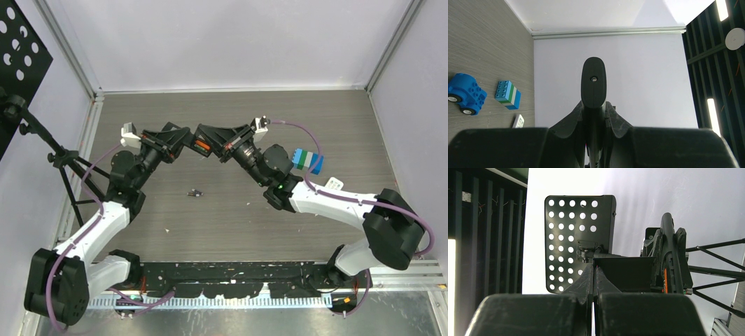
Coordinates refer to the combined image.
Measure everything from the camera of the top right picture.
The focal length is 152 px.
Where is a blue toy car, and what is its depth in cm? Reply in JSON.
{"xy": [463, 92], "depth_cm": 31.1}
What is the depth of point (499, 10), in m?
0.528
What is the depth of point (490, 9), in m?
0.475
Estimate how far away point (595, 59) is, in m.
0.093
